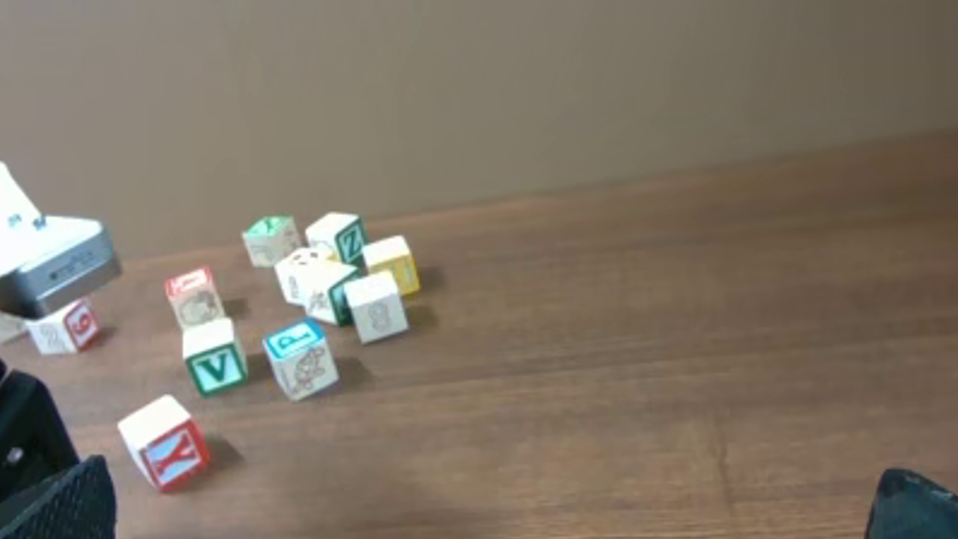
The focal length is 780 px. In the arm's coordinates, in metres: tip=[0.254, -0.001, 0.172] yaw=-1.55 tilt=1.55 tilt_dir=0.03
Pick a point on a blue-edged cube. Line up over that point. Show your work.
Blue-edged cube: at (213, 350)
Going straight down, the gripper lands: below the image
Offset right in the image ~ -0.195 m
Offset up in the image ~ 0.304 m
Image right, in the arm's axes = (cos(yaw), sin(yaw)) = (cos(-1.55), sin(-1.55)) = (0.021, -1.000)
Image up, in the arm's axes = (-sin(yaw), cos(yaw)) = (1.000, 0.021)
Move = offset right * image right + offset up * image up = -0.195 * (0.021, -1.000) + 0.304 * (1.000, 0.021) = (0.300, 0.201) m
Goal = tip + move = (0.254, -0.001) + (0.300, 0.201) = (0.554, 0.200) m
Distance to move = sqrt(0.300**2 + 0.201**2) = 0.361 m
Lined up already (within 0.02 m)? 0.361 >= 0.02, so no
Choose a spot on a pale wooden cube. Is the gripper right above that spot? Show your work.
Pale wooden cube: at (157, 429)
Going straight down, the gripper lands: below the image
Offset right in the image ~ -0.196 m
Offset up in the image ~ 0.228 m
Image right, in the arm's axes = (cos(yaw), sin(yaw)) = (cos(-1.55), sin(-1.55)) = (0.021, -1.000)
Image up, in the arm's axes = (-sin(yaw), cos(yaw)) = (1.000, 0.021)
Move = offset right * image right + offset up * image up = -0.196 * (0.021, -1.000) + 0.228 * (1.000, 0.021) = (0.224, 0.201) m
Goal = tip + move = (0.254, -0.001) + (0.224, 0.201) = (0.478, 0.200) m
Distance to move = sqrt(0.224**2 + 0.201**2) = 0.301 m
Lined up (within 0.02 m)? 0.301 >= 0.02, so no
